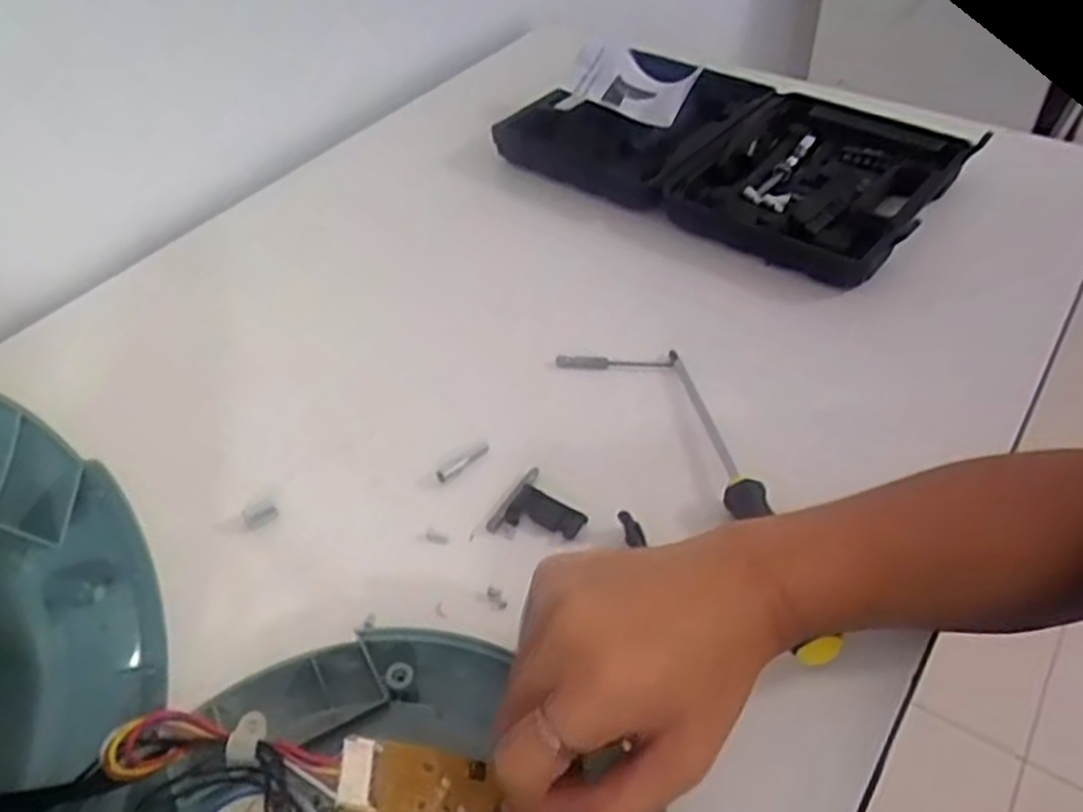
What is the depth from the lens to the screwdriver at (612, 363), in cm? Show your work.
Opposite edges: (555, 361), (673, 366)
Real span parallel to the image plane ~ 7.7 cm
Span in pixels = sqrt((673 - 555)**2 + (366 - 361)**2) = 118 px
Focal length ~ 860 px
Distance from the camera = focal length * real span / span in pixels = 860 * 7.7 / 118 = 56.1 cm
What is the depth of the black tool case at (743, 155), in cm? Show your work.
Opposite edges: (492, 126), (919, 227)
Real span parallel to the image plane ~ 36.7 cm
Span in pixels = sqrt((919 - 492)**2 + (227 - 126)**2) = 439 px
Distance from the camera = focal length * real span / span in pixels = 860 * 36.7 / 439 = 71.9 cm
